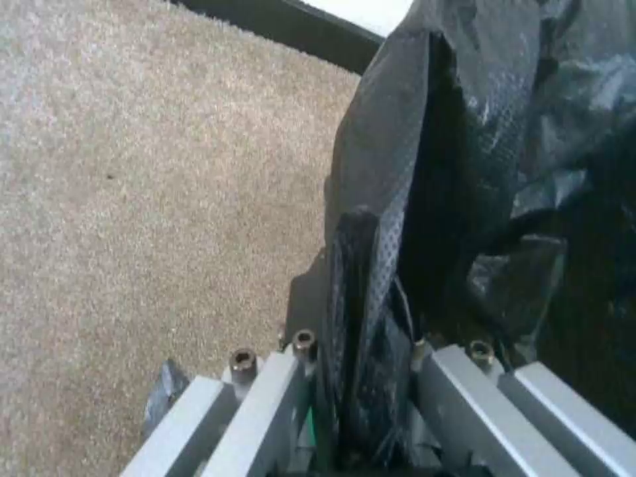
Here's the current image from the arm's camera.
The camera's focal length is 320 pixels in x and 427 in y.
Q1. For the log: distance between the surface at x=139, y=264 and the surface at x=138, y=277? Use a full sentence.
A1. The Euclidean distance from the surface at x=139, y=264 to the surface at x=138, y=277 measures 1.0 cm.

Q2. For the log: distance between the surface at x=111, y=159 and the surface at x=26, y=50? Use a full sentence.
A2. The Euclidean distance from the surface at x=111, y=159 to the surface at x=26, y=50 measures 11.8 cm.

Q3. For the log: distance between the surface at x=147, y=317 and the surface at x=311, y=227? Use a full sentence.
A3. The Euclidean distance from the surface at x=147, y=317 to the surface at x=311, y=227 measures 17.9 cm.

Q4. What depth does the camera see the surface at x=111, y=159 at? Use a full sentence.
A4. Relative to the camera, the surface at x=111, y=159 sits at a depth of 31.8 cm.

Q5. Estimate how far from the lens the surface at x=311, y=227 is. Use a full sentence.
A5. The surface at x=311, y=227 has a depth from the camera of 36.9 cm.

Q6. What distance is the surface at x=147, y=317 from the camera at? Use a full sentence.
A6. The camera is separated from the surface at x=147, y=317 by 29.3 cm.

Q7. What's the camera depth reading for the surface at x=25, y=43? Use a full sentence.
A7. By my estimate, the surface at x=25, y=43 is 31.8 cm from the camera.

